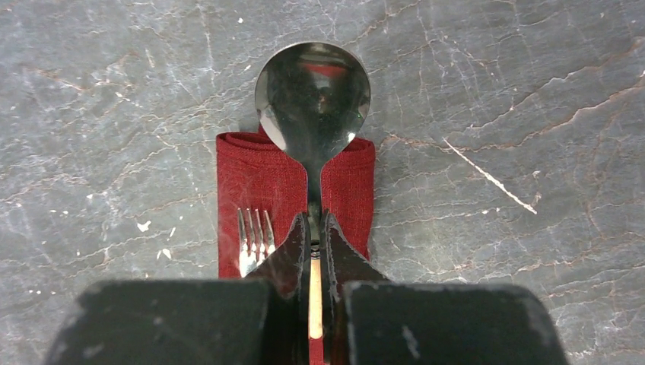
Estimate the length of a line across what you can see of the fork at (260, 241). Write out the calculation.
Physical size: about 2.2 cm
Endpoints: (239, 243), (274, 241)
Size in the image = sqrt((274 - 239)^2 + (243 - 241)^2) = 35 px
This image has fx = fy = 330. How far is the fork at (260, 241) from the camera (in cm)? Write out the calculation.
Distance = focal length * physical size / size in the image = 330 * 2.2 / 35 = 20.7 cm
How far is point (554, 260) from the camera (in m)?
0.192
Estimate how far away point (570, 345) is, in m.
0.200
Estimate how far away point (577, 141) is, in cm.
17.8
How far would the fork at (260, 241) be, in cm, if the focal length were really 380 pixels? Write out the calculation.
Distance = focal length * physical size / size in the image = 380 * 2.2 / 35 = 23.9 cm
